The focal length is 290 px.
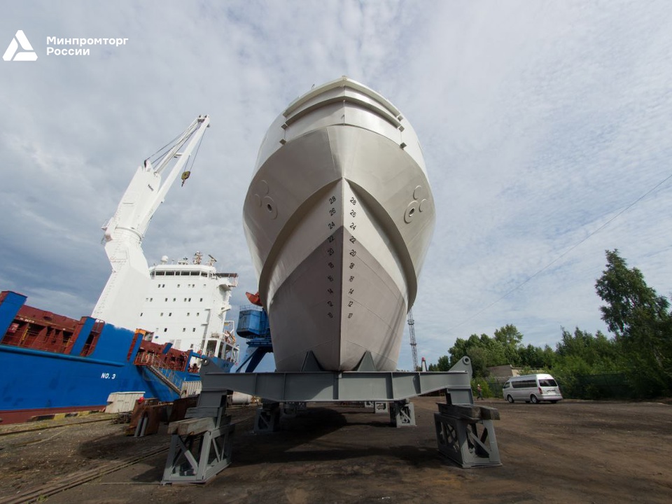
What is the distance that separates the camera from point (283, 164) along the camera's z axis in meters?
4.77

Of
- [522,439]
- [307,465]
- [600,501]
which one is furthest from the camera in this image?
[522,439]

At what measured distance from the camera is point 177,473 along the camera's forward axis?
4180 millimetres

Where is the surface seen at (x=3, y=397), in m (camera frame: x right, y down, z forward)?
(-10.91, 4.74, 9.75)

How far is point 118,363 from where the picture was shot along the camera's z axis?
48.9ft

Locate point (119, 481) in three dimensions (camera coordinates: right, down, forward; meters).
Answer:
(-3.13, 3.31, 4.25)

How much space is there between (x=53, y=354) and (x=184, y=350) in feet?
50.3

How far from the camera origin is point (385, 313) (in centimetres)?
530

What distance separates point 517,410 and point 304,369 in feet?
43.2

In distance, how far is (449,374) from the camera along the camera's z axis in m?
5.25

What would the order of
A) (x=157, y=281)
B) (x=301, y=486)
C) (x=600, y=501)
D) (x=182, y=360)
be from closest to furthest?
(x=600, y=501)
(x=301, y=486)
(x=182, y=360)
(x=157, y=281)

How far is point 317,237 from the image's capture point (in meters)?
4.61

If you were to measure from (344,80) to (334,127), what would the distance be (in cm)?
137

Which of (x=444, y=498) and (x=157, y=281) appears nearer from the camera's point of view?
(x=444, y=498)

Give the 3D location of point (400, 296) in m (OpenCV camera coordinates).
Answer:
(1.30, 0.88, 5.71)

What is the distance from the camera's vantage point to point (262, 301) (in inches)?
290

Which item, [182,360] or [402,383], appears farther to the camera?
[182,360]

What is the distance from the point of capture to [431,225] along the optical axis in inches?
248

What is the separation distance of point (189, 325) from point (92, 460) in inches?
910

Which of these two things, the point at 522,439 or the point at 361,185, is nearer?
the point at 361,185

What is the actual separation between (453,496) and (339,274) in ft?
9.76

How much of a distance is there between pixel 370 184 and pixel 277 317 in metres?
3.32

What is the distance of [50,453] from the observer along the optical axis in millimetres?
6009
